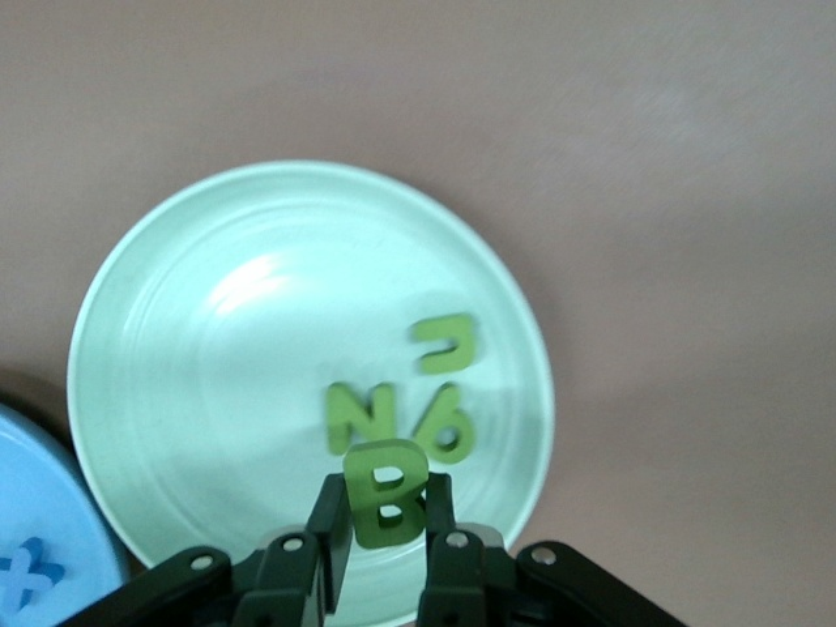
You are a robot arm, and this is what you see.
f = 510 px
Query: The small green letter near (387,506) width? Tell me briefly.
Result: Best guess: 0.9 in.
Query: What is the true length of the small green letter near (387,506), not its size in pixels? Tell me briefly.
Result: I'd guess 1.2 in.
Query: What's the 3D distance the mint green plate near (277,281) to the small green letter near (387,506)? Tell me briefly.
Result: They're about 4.4 in apart.
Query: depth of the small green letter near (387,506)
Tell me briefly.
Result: It's about 5.9 in away.
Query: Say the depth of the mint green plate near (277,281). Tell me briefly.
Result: Roughly 8.6 in.
